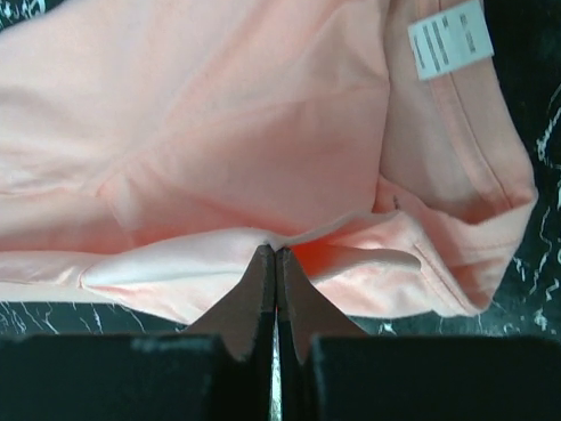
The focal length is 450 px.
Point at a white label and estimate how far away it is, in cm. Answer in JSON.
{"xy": [452, 39], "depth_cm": 19.5}
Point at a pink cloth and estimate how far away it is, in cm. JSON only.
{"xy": [224, 100], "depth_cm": 25.3}
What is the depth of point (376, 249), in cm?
20.8
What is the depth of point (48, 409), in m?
0.03
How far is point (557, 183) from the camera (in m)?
0.21
